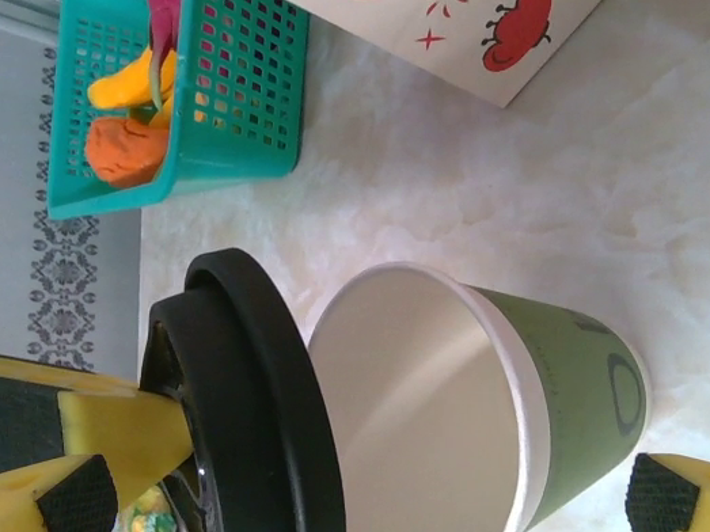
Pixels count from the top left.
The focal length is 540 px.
1. If the small green paper cup located at (x=470, y=430) were in the middle of the frame, which direction, right or left, would the camera turn to put the black lid located at (x=258, y=504) there instead?
Left
2. Working leftmost-first in the camera view, which should be grasped before the other, the black lid located at (x=258, y=504) or the small green paper cup located at (x=470, y=430)?
The black lid
